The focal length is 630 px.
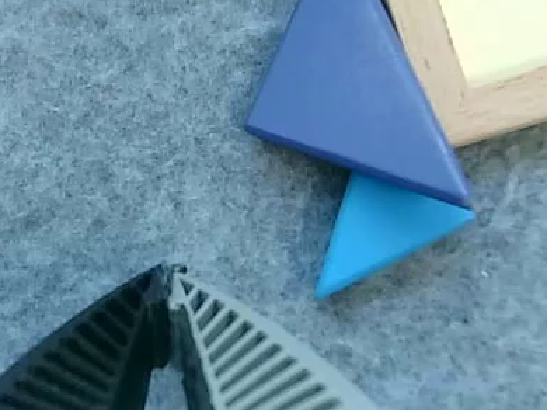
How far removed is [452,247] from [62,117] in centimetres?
8.9

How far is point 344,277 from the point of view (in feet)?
0.411

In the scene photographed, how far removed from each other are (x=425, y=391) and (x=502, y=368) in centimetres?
1.5

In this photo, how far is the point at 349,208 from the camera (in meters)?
0.126

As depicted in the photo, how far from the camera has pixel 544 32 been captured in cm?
12.7

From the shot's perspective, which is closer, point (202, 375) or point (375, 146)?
point (202, 375)

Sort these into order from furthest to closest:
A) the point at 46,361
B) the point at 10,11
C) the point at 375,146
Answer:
the point at 10,11
the point at 375,146
the point at 46,361

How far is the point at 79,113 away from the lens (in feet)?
0.458

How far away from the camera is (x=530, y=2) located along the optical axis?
0.434 ft

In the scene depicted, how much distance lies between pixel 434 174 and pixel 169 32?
66 mm

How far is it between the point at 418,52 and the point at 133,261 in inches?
2.87

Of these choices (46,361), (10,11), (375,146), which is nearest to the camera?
(46,361)

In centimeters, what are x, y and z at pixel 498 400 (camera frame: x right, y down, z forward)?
(4.4, 3.8, 13.1)

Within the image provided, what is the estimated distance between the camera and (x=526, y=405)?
0.427 ft

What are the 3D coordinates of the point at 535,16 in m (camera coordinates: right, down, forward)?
(0.051, -0.037, 0.130)

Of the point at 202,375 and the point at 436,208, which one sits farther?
the point at 436,208

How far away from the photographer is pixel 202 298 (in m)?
0.118

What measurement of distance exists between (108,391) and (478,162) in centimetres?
8.6

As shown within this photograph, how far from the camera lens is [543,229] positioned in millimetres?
133

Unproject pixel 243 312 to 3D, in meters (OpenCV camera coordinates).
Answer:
(-0.005, 0.019, 0.110)

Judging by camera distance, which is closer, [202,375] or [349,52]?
[202,375]

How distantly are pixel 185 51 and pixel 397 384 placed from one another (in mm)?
83

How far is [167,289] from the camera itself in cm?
12.3
